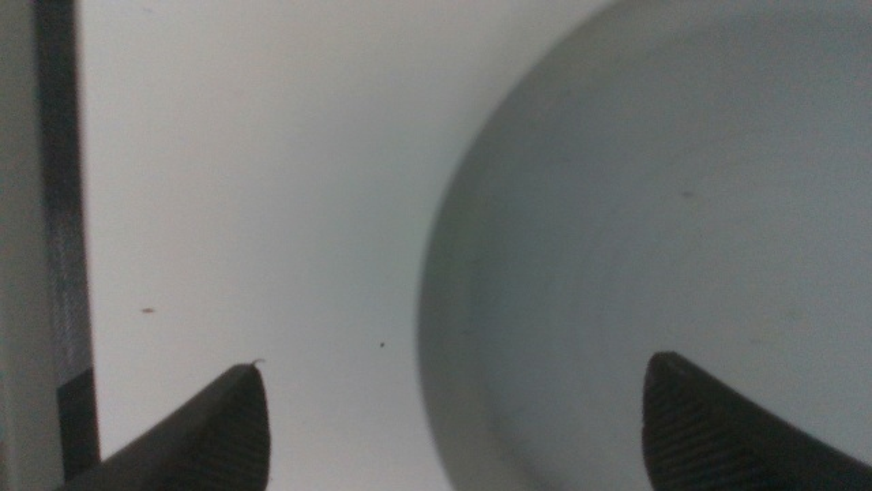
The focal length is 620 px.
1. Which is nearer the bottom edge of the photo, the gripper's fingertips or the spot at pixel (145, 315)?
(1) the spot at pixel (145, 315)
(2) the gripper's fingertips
(2)
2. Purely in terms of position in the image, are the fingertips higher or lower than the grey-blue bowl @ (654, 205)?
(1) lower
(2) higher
(1)
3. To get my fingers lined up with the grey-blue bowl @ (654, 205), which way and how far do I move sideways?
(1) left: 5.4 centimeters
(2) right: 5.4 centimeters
(2)
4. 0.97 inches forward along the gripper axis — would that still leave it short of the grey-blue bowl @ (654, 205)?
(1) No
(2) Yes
(2)
